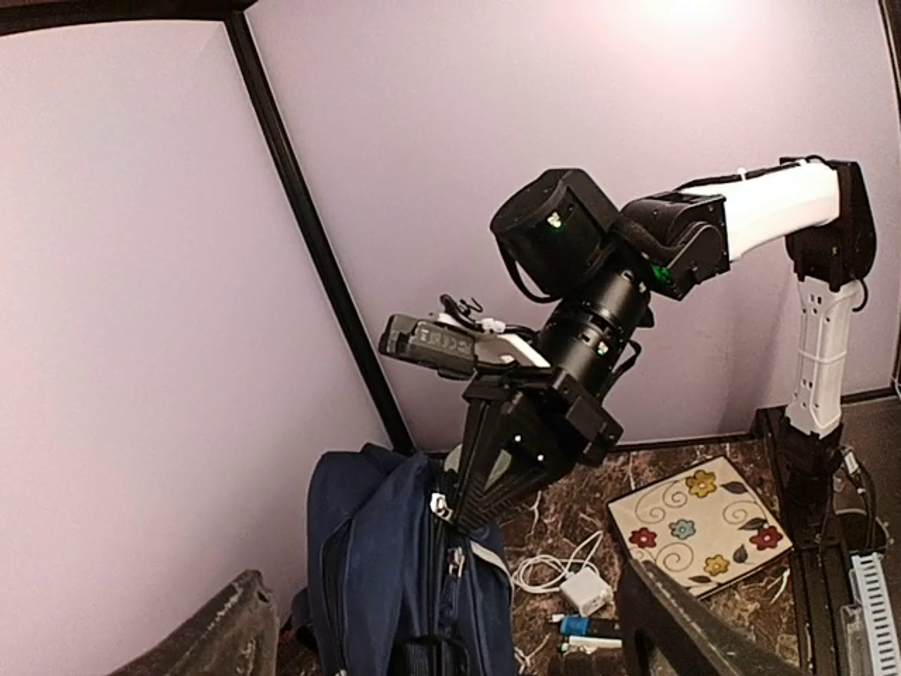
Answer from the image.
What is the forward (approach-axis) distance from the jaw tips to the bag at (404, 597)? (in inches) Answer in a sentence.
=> The forward offset of the bag at (404, 597) from the gripper's fingertips along the gripper's pointing direction is 3.6 inches.
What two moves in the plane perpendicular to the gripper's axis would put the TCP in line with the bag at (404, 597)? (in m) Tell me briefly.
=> The gripper should go 0.021 metres left and 0.128 metres down.
